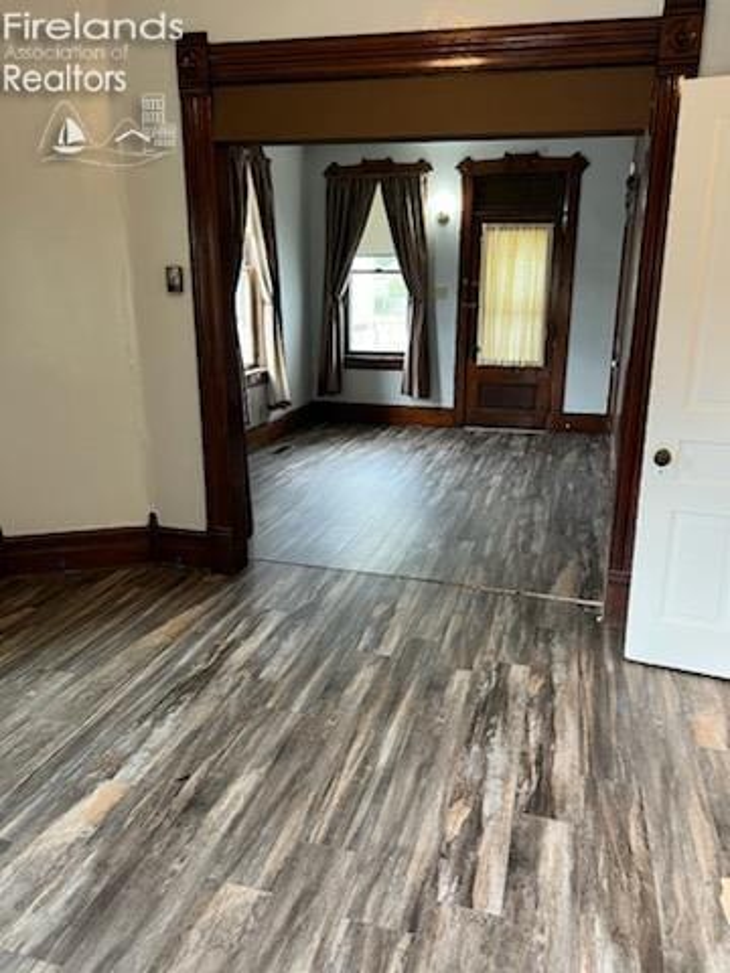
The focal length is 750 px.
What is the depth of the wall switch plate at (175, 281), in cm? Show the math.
Opposite edges: (174, 264), (174, 295)
Real span: about 15.4 cm
Apparent span = 295 - 264 = 31 px
Depth = focal length * real span / apparent span = 750 * 15.4 / 31 = 372.6 cm
